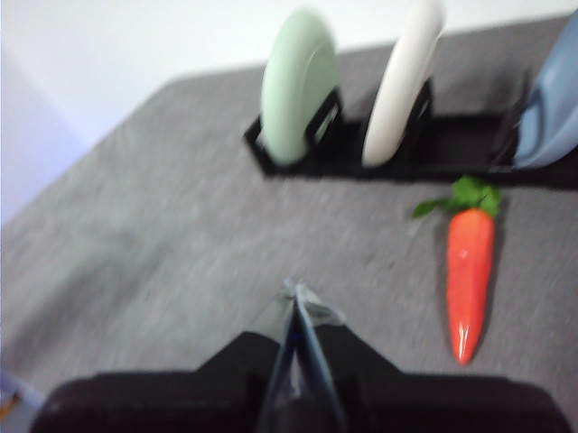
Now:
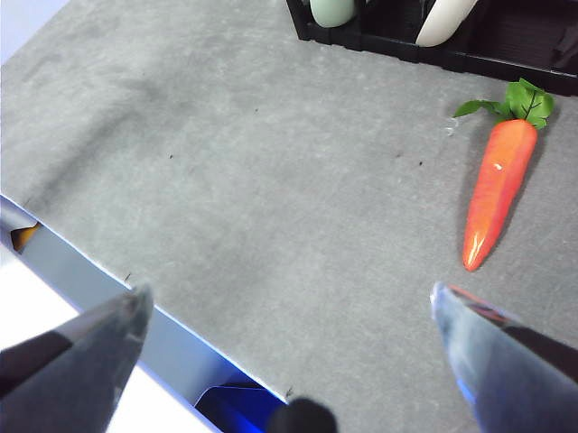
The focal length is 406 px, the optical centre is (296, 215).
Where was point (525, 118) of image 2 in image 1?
[476, 209]
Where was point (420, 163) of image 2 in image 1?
[391, 265]
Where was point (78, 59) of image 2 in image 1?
[61, 222]
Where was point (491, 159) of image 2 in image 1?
[455, 249]
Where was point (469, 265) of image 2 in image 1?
[461, 358]
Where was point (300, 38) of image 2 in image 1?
[265, 177]
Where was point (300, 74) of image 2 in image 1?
[269, 205]
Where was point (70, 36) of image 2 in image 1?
[56, 204]
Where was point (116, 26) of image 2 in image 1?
[100, 191]
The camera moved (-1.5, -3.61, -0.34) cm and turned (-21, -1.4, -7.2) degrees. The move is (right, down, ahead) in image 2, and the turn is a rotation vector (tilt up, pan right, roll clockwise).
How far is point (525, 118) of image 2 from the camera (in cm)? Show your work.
Same point in image 1: (476, 209)
Lens distortion: small
Corrected for the turn = (476, 209) rotated by (21, 1.4, 7.2) degrees = (510, 78)
Disparity in y = 78 − 118 = -40 px
Pixels from centre = 78 − 215 = -137 px
Depth = (focal length × move down − pixels from centre × move ahead) ÷ disparity = (406 × (-3.61) − (-137) × (-0.34)) ÷ (-40) = (-1465.66 − 46.58) ÷ (-40) = -1512.24 ÷ (-40) = 37.8 cm
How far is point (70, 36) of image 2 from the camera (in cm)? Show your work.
Same point in image 1: (56, 204)
Lens distortion: small
Corrected for the turn = (56, 204) rotated by (21, 1.4, 7.2) degrees = (60, 15)
Disparity in y = 15 − 36 = -21 px
Pixels from centre = 15 − 215 = -200 px
Depth = (focal length × move down − pixels from centre × move ahead) ÷ disparity = (406 × (-3.61) − (-200) × (-0.34)) ÷ (-21) = (-1465.66 − 68) ÷ (-21) = -1533.66 ÷ (-21) = 73.0 cm
